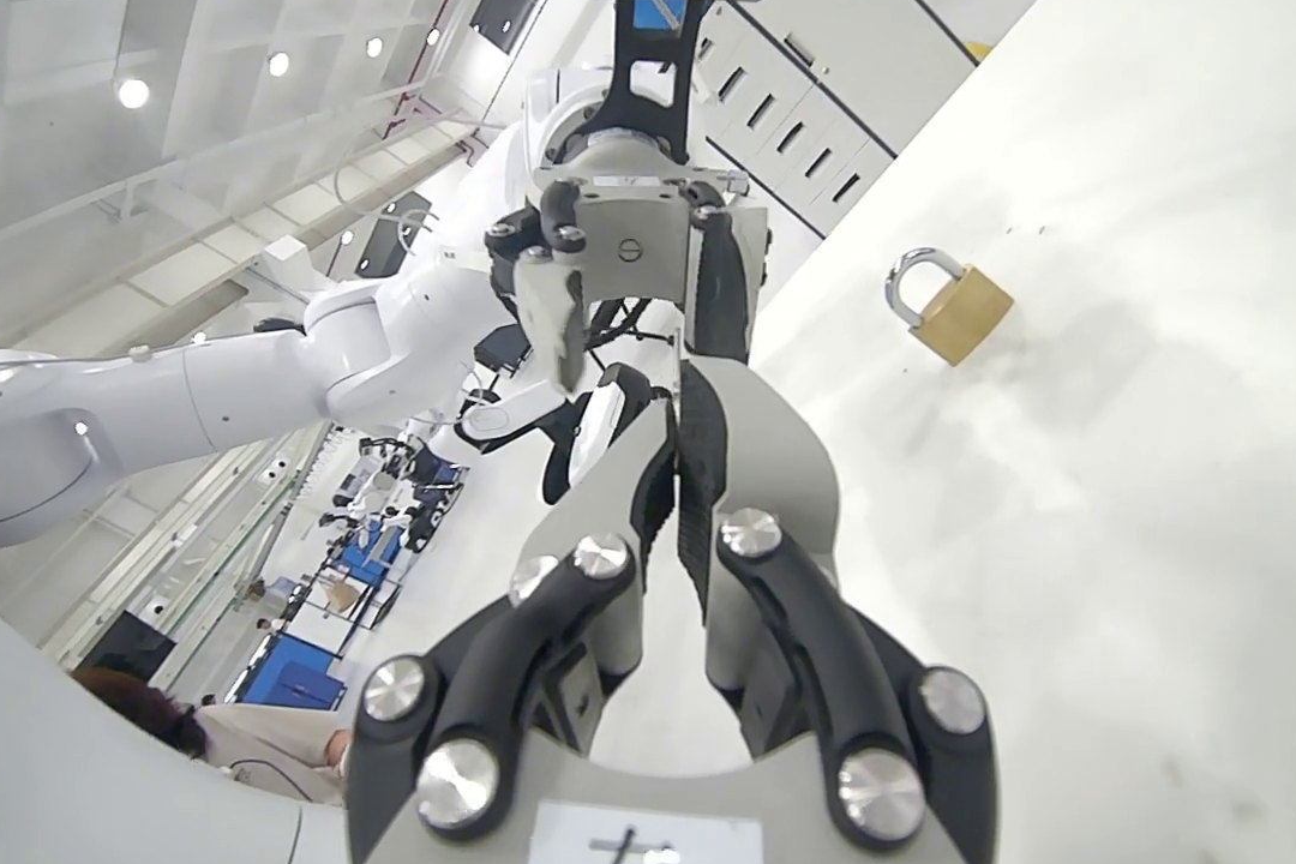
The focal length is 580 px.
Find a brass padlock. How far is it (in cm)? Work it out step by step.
Position in the image: (958, 311)
Edges: (913, 336), (970, 265)
Size in the image = √((970 − 913)² + (336 − 265)²) = 91 px
Real size ≈ 4.4 cm
Distance from the camera = focal length × real size / size in the image = 580 × 4.4 / 91 = 28.0 cm
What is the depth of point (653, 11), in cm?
21.8
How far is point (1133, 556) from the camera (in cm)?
18.3
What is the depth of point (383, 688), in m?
0.07
